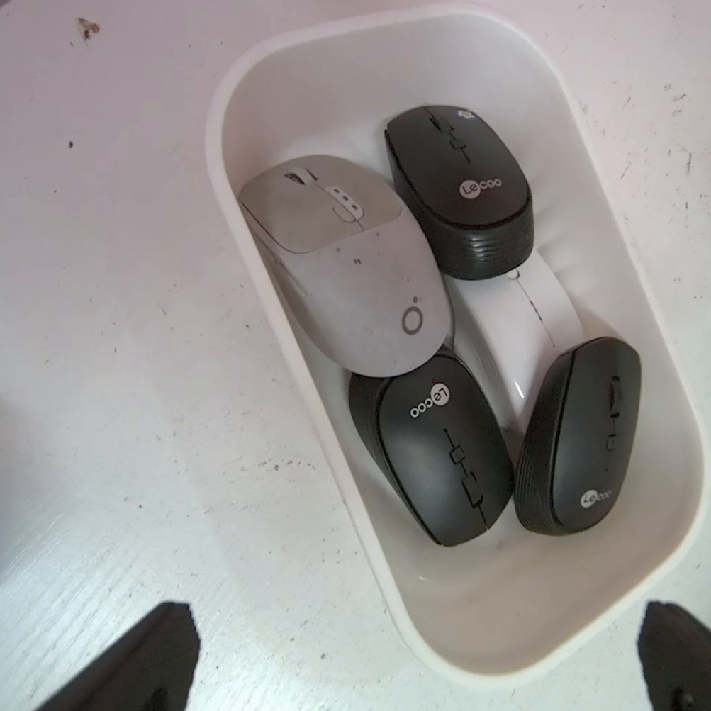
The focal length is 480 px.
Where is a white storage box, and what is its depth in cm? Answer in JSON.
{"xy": [292, 96], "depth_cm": 20.3}
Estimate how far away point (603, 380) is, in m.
0.22
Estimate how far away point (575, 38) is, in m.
0.31
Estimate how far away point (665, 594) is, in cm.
28.0
